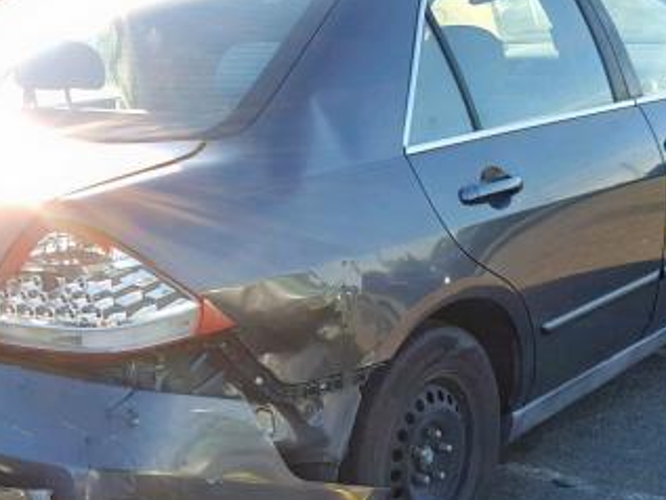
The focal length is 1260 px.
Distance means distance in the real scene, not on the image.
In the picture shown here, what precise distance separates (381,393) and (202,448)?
619 mm

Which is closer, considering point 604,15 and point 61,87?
point 61,87

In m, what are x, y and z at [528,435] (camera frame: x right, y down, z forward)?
(0.66, 0.63, 4.30)

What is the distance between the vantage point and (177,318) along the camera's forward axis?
243 centimetres

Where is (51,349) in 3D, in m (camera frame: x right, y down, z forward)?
(-0.54, 0.19, 2.38)

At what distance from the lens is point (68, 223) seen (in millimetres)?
2413

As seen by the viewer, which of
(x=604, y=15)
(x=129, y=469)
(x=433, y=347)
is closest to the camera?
(x=129, y=469)

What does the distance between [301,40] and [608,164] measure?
3.80 feet

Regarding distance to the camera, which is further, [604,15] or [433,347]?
[604,15]

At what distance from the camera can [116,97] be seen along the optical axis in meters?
3.18

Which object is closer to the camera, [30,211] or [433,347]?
[30,211]

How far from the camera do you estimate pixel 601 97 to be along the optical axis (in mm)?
3909

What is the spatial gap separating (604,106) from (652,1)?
79 cm

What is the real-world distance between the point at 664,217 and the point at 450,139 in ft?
3.87

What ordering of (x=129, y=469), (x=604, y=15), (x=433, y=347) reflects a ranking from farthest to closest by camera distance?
(x=604, y=15) → (x=433, y=347) → (x=129, y=469)

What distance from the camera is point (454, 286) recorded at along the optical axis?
311 cm

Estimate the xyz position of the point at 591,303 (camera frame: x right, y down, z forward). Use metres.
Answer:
(0.77, 0.16, 3.81)

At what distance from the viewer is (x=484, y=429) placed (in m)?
3.42

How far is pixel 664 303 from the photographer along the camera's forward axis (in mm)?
4279

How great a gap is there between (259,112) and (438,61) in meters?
0.63

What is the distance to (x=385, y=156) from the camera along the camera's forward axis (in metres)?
3.01

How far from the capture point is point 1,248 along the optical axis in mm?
2425

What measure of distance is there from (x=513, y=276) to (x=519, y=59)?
2.24ft
